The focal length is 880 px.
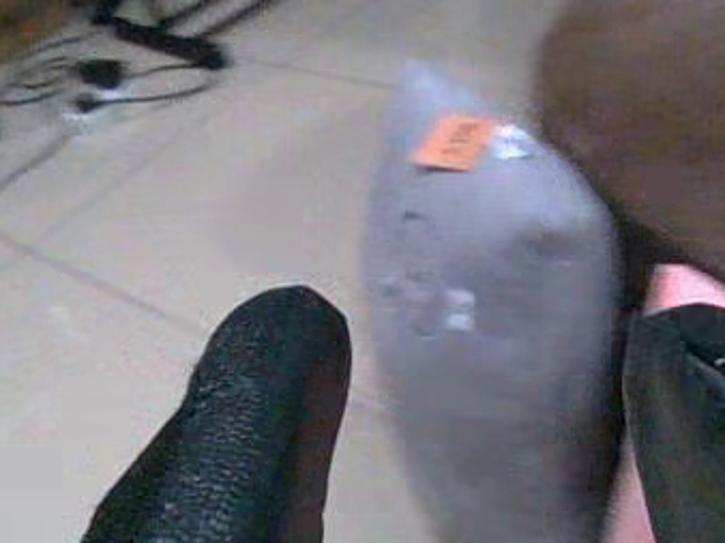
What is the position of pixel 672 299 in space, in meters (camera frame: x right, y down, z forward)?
(0.164, 0.015, 0.451)

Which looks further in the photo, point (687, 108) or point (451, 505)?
point (451, 505)

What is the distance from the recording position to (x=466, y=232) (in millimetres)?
501

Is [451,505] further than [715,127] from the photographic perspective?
Yes

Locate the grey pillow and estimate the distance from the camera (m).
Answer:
(496, 340), 0.512 m

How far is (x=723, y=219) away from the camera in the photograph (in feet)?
1.545

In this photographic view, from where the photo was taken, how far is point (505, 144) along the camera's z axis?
0.520 meters

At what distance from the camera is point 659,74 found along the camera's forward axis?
548 mm

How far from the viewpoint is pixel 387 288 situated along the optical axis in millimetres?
579

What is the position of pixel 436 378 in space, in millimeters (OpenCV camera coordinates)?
(48, 68, 557)

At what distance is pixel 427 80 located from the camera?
63.1cm

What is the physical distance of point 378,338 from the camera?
61.3cm

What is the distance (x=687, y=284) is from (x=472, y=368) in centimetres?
14.1

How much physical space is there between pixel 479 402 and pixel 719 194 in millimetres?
191

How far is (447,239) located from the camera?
1.684ft

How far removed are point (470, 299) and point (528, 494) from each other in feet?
0.534

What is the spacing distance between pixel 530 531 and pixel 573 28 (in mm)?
370
